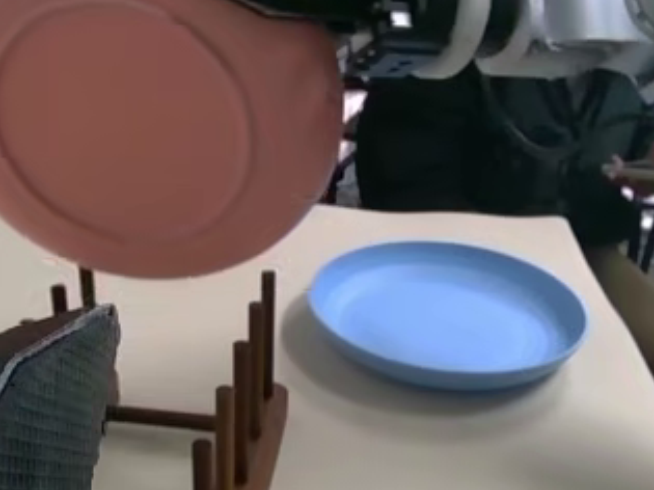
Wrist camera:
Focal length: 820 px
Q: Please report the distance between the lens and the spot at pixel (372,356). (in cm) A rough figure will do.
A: 49 cm
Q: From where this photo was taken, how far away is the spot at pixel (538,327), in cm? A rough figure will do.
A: 58 cm
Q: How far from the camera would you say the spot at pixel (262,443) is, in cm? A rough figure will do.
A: 41 cm
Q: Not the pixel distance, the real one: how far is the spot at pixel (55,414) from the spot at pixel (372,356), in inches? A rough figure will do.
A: 16 in
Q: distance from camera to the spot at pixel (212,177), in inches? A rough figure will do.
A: 15 in
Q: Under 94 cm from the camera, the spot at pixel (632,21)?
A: Yes
